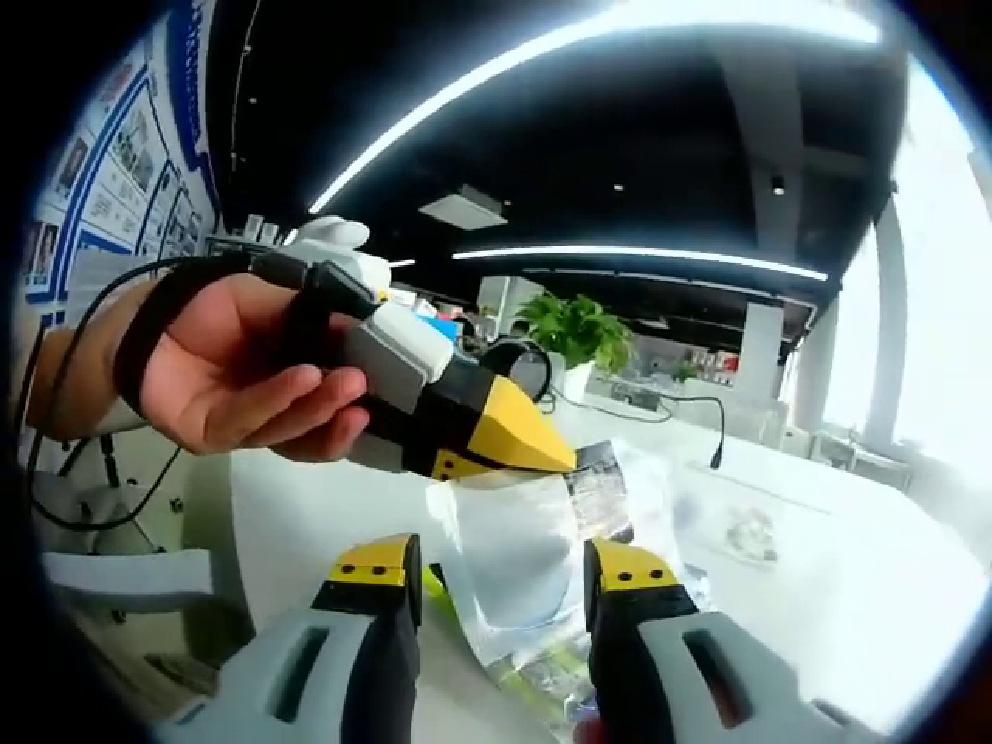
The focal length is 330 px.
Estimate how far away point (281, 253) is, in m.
0.116
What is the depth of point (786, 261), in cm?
266.8
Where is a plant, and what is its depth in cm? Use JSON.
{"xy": [577, 329], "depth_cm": 89.6}
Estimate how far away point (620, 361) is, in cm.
94.4
